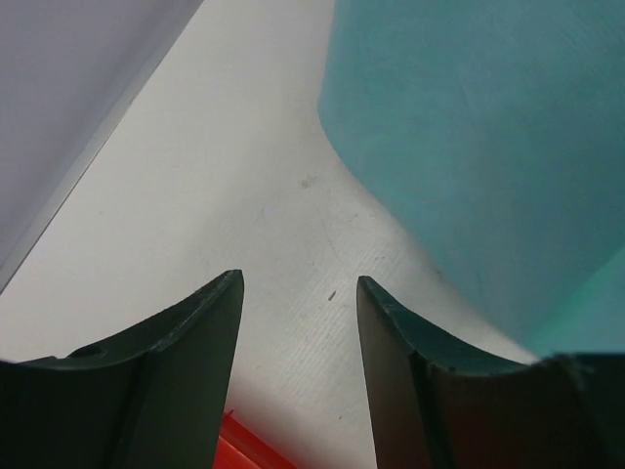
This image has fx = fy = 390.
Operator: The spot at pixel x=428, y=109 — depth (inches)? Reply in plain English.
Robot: About 16.5 in from the camera.
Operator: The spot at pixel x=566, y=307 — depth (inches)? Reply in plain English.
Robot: About 14.4 in from the camera.
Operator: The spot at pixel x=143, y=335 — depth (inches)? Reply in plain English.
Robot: About 3.4 in from the camera.
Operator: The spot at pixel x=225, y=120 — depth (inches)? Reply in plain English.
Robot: About 18.3 in from the camera.
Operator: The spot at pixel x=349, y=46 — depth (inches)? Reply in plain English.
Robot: About 17.6 in from the camera.
